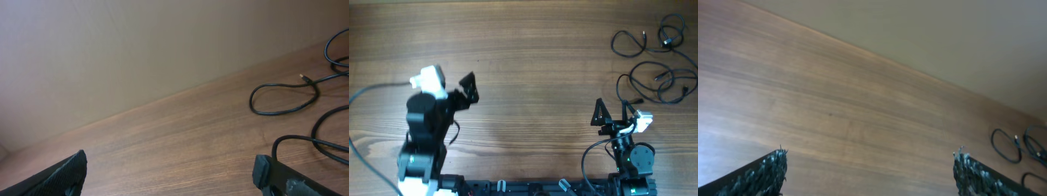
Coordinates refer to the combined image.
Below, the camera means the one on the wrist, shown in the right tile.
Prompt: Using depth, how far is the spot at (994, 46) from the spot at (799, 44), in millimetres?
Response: That's roughly 595mm.

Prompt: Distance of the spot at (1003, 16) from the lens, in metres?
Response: Roughly 0.483m.

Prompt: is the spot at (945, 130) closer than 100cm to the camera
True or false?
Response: true

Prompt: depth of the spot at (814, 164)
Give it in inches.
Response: That's 12.8in.

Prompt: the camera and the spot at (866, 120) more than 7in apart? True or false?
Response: true

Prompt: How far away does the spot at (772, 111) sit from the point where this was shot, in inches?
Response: Close to 13.8in.

